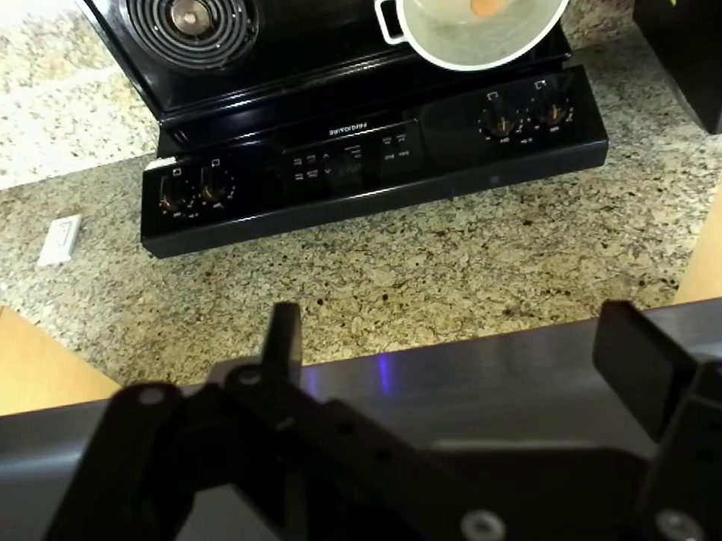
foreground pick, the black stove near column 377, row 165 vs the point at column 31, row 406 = point at column 31, row 406
